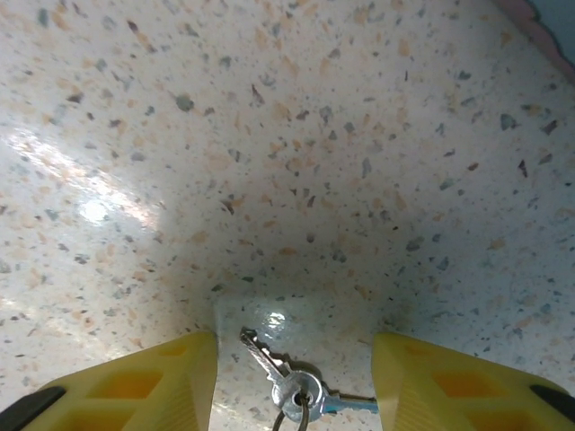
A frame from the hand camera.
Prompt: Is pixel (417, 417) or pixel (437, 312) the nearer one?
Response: pixel (417, 417)

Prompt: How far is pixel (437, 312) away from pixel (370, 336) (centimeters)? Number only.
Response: 1.9

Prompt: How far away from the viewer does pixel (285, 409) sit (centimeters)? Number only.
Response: 10.3

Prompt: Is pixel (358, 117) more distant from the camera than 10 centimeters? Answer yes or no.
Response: no

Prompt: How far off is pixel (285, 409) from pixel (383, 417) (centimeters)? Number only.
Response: 3.1

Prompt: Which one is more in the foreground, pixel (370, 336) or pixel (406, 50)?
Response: pixel (406, 50)

